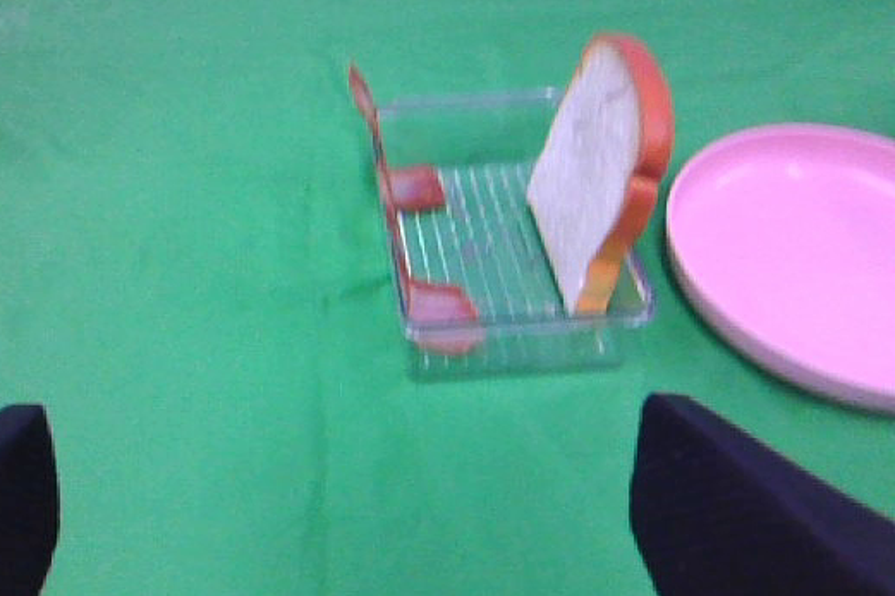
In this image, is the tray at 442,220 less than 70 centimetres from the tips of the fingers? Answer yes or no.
yes
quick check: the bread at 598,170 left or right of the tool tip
Right, no doubt.
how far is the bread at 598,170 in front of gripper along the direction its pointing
34.0 centimetres from the fingertips.
